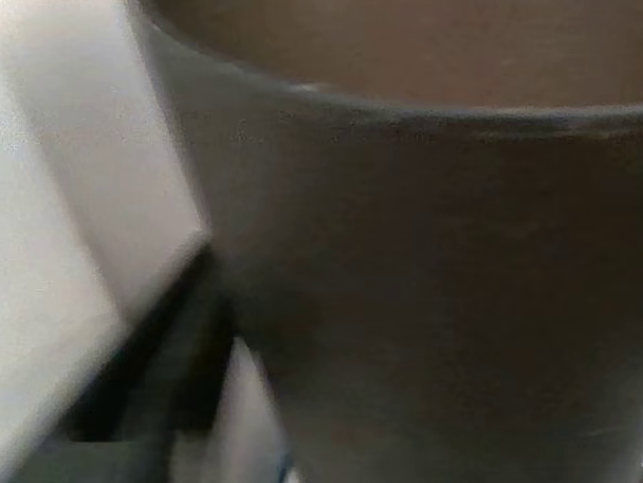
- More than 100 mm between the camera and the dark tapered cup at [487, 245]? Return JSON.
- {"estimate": false}
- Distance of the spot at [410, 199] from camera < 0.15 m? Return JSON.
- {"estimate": true}
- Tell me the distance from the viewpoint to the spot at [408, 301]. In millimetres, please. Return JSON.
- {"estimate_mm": 80}
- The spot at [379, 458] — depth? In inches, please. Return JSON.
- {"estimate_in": 4}
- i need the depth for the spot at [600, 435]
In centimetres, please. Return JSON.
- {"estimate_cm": 10}
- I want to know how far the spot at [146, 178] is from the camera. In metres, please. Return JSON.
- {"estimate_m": 0.11}
